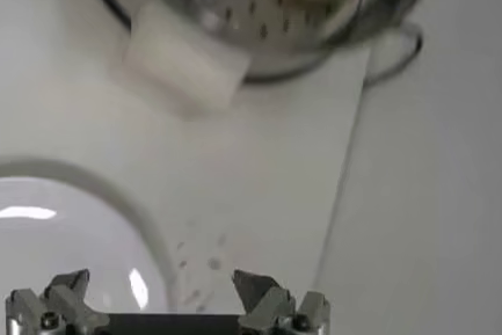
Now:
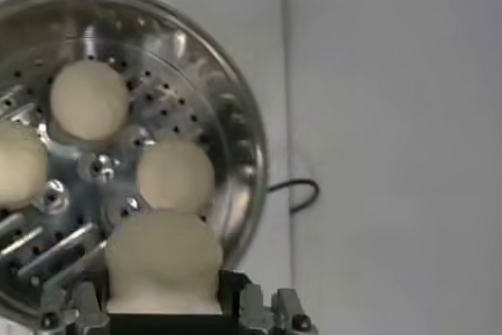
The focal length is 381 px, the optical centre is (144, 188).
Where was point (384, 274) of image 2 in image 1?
[435, 169]
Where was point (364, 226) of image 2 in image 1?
[430, 118]
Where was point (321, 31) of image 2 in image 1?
out of view
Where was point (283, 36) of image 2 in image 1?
out of view
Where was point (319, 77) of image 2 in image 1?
out of view
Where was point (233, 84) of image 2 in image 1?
out of view
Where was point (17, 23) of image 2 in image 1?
out of view
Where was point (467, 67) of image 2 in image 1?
out of view
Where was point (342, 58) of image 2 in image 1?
out of view
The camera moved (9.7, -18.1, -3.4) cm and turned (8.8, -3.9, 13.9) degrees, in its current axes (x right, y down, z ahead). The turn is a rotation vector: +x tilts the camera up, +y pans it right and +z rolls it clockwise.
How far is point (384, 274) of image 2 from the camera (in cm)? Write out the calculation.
Same point in image 1: (435, 169)
Lens distortion: small
With the camera's turn undone = (435, 169) rotated by (-8.8, 3.9, -13.9) degrees = (468, 152)
Disparity in y = 152 − 274 = -122 px
Pixels from centre = 152 − 188 = -36 px
Depth = (focal length × move down − pixels from centre × move ahead) ÷ disparity = (381 × (-18.1) − (-36) × (-3.4)) ÷ (-122) = (-6896.1 − 122.4) ÷ (-122) = -7018.5 ÷ (-122) = 57.5 cm
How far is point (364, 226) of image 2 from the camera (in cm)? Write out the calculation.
Same point in image 1: (430, 118)
Lens distortion: small
With the camera's turn undone = (430, 118) rotated by (-8.8, 3.9, -13.9) degrees = (444, 104)
Disparity in y = 104 − 226 = -122 px
Pixels from centre = 104 − 188 = -84 px
Depth = (focal length × move down − pixels from centre × move ahead) ÷ disparity = (381 × (-18.1) − (-84) × (-3.4)) ÷ (-122) = (-6896.1 − 285.6) ÷ (-122) = -7181.7 ÷ (-122) = 58.9 cm
